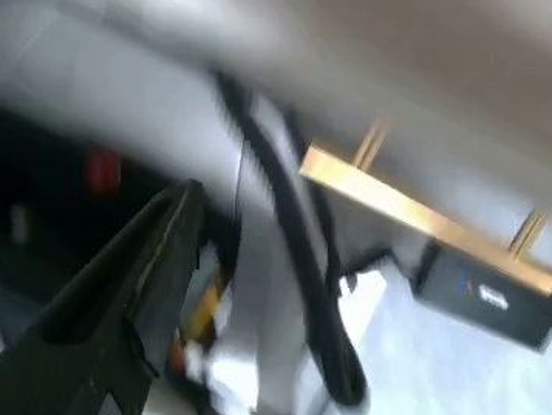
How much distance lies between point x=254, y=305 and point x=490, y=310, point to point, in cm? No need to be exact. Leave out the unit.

38

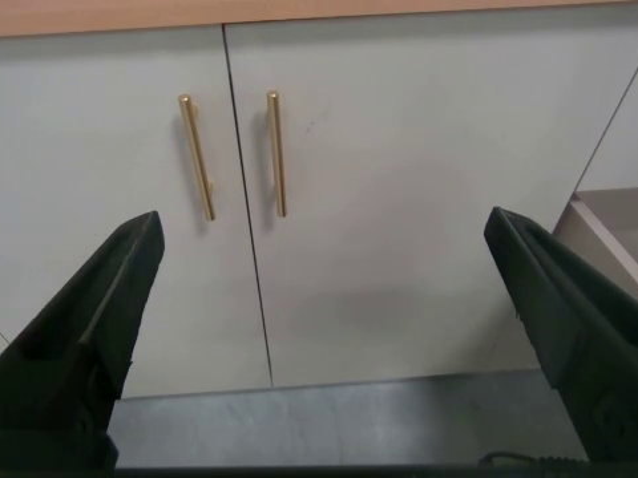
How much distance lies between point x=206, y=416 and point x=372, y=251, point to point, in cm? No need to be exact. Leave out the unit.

56

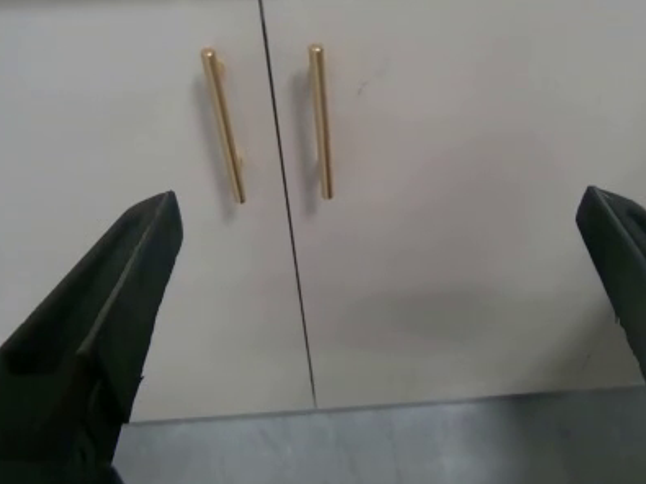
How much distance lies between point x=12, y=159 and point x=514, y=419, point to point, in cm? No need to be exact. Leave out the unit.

84

